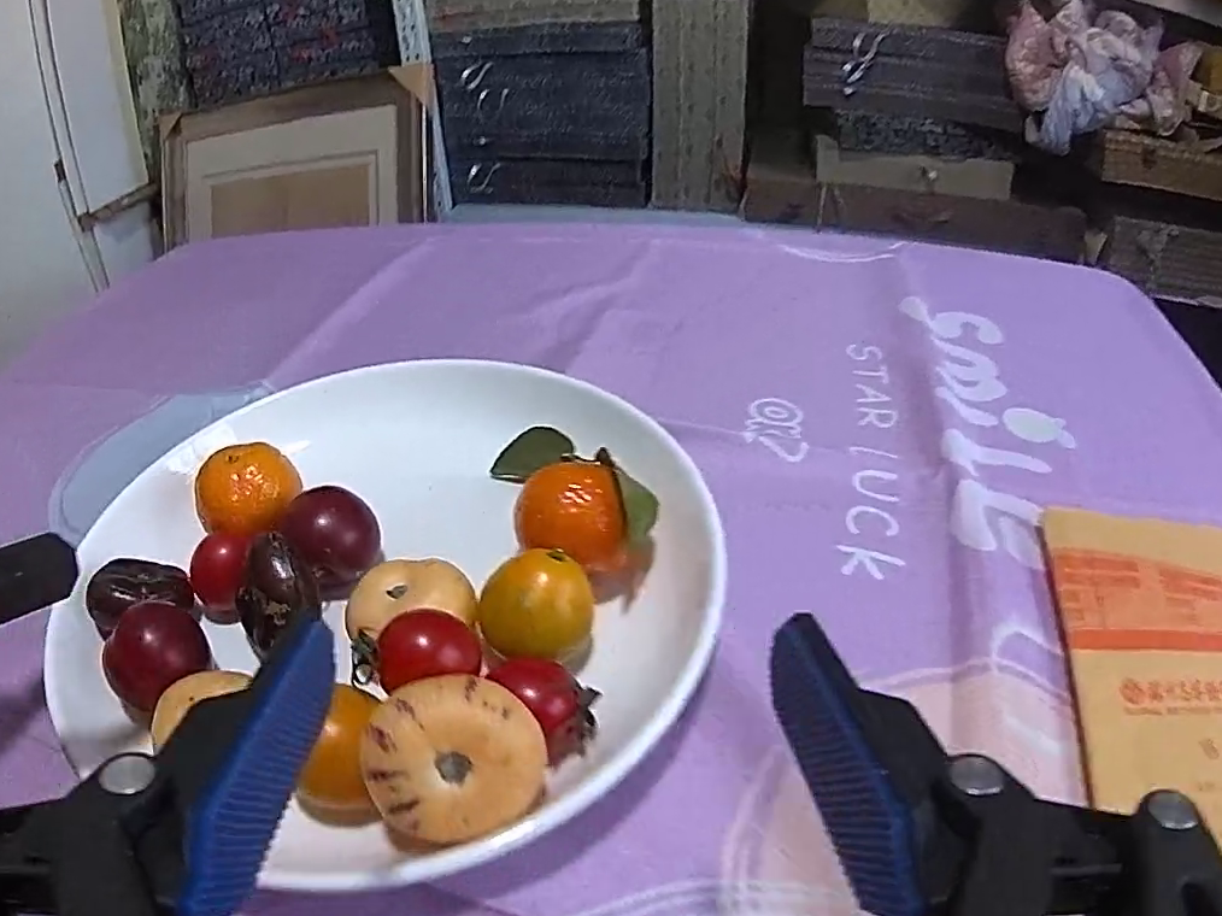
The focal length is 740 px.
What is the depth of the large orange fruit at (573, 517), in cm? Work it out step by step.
True size ≈ 3.6 cm
Endpoints: (515, 517), (623, 517)
Apparent size = 623 − 515 = 108 px
Depth = focal length × true size ÷ apparent size = 740 × 3.6 ÷ 108 = 24.7 cm
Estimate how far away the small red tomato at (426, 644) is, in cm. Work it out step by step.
True size ≈ 2.9 cm
Endpoints: (375, 655), (477, 635)
Apparent size = √((477 − 375)² + (655 − 635)²) = 104 px
Depth = focal length × true size ÷ apparent size = 740 × 2.9 ÷ 104 = 20.6 cm
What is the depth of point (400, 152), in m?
1.228
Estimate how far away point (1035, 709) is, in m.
0.201
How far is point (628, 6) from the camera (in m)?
1.089
